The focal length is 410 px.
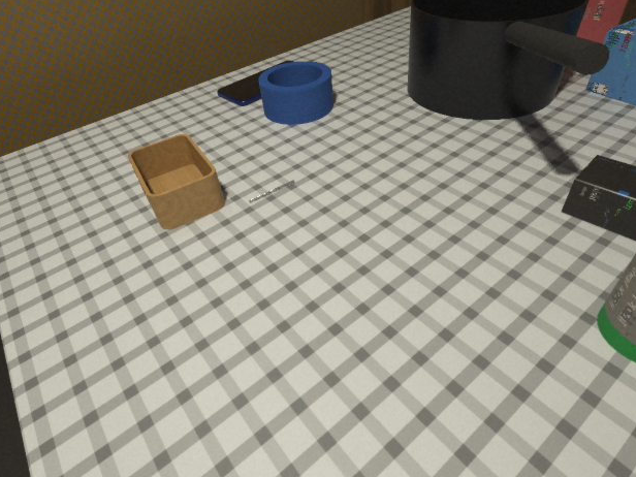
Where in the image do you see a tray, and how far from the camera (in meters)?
[173, 171], 0.476 meters

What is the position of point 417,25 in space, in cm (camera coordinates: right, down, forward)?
(12.2, -26.4, 49.8)

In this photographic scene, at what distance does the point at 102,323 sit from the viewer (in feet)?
1.064

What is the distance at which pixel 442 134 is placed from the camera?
1.621 ft

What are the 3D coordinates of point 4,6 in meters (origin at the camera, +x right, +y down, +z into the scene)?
(-0.505, -0.373, 0.617)

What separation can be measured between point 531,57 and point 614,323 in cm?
31.9

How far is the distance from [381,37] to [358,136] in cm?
37.2

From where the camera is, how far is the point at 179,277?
1.166 ft

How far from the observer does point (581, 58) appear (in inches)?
11.65

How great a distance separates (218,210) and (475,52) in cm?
33.7

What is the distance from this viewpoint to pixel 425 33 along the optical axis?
48.7 cm

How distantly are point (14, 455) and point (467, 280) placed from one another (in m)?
1.368

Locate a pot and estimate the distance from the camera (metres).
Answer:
[485, 52], 0.456 metres

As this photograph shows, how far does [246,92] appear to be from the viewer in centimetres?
61.4

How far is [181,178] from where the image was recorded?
46.5 centimetres

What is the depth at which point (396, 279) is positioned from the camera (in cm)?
33.7
